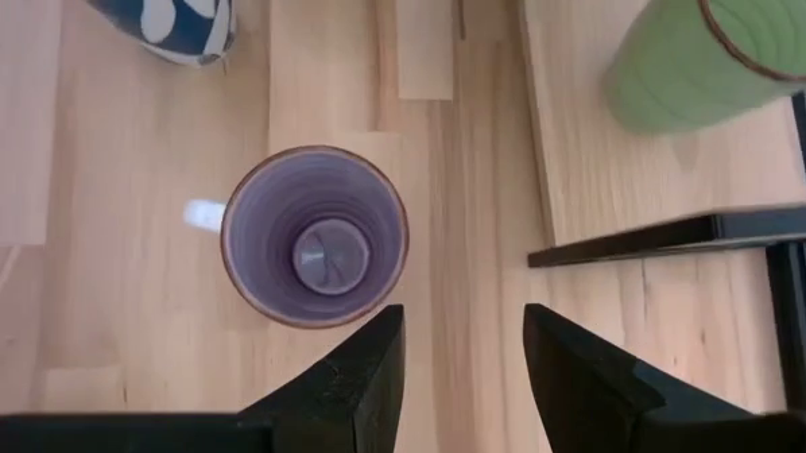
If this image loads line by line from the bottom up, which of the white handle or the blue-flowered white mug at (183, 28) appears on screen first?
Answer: the white handle
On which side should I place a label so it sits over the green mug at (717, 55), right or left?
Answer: right
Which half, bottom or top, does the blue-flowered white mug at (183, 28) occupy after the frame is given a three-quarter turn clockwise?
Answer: bottom
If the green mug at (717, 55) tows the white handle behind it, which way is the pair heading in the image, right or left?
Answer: right
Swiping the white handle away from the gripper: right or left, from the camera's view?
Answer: left
